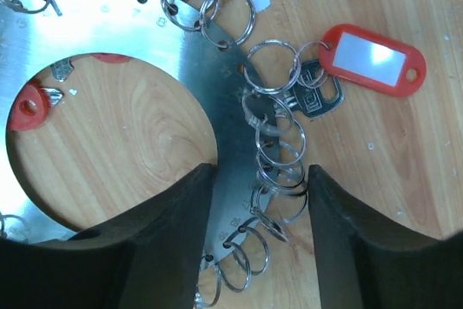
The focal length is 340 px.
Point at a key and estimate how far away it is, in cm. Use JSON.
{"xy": [62, 67], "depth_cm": 13.4}
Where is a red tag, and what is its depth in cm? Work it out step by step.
Position in the image: (383, 64)
Endpoints: (327, 44), (424, 79)
Span in pixels = sqrt((424 - 327)**2 + (79 - 44)**2) = 103 px
Real span ~ 4.6 cm
Depth = focal length * real span / span in pixels = 340 * 4.6 / 103 = 15.2 cm
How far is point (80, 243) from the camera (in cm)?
6.4
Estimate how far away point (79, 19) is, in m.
0.127
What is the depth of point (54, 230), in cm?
15.3
